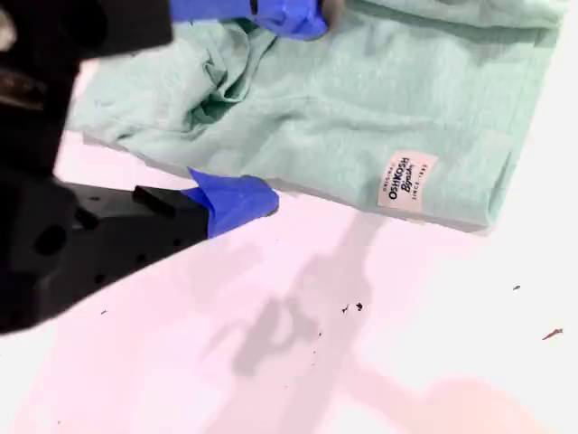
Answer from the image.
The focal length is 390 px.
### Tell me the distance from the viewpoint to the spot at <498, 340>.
0.140 m.

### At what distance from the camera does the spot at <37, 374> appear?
0.281 m.

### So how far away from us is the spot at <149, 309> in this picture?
0.230 m.

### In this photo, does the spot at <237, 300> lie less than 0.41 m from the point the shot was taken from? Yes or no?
Yes.

